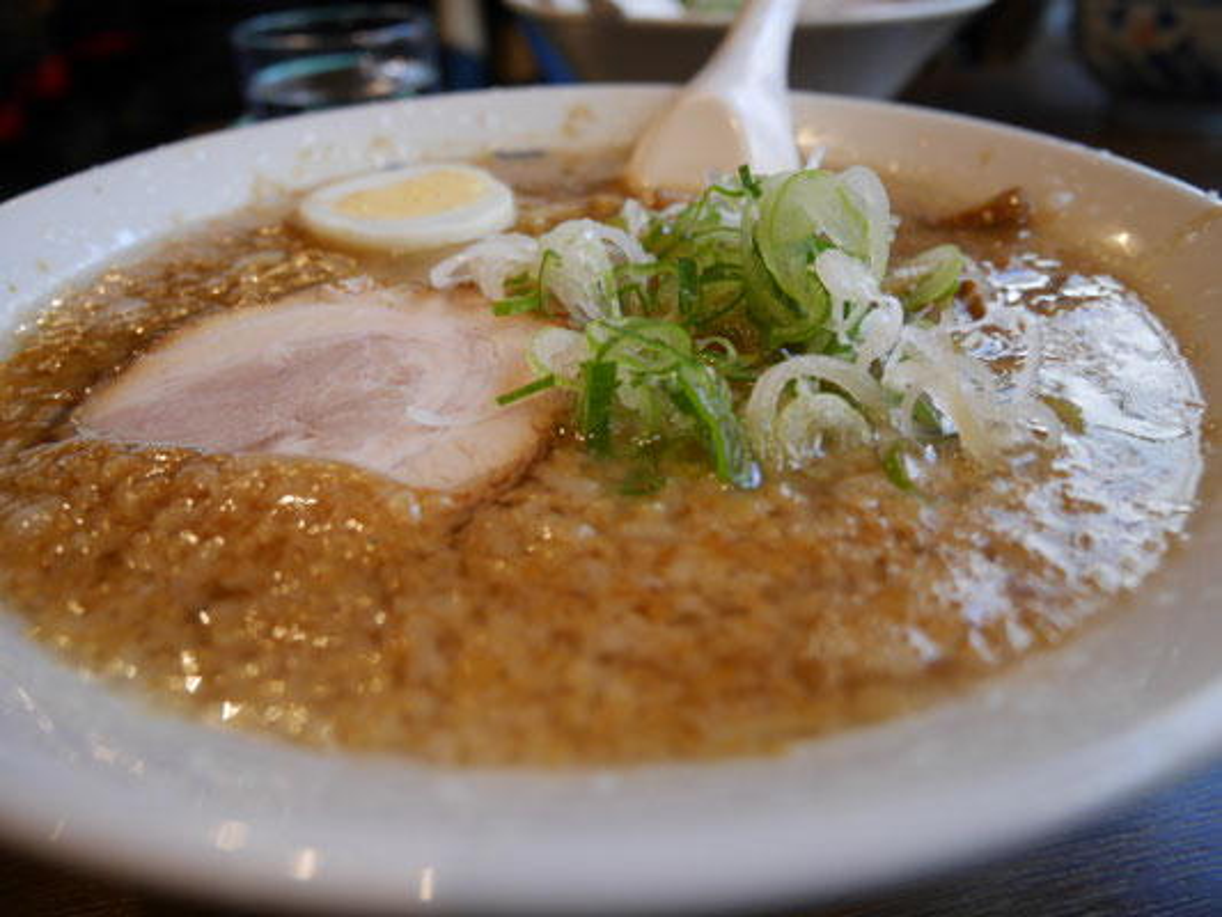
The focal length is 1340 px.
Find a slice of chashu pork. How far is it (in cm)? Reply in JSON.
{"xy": [345, 386], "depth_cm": 22.0}
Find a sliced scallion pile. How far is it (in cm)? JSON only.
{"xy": [760, 328], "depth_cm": 21.8}
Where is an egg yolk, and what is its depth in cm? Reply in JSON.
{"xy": [413, 196], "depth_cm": 28.3}
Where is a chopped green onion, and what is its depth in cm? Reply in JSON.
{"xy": [721, 425], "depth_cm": 19.5}
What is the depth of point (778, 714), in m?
0.162
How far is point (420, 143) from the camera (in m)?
0.323
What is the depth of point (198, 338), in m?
0.237
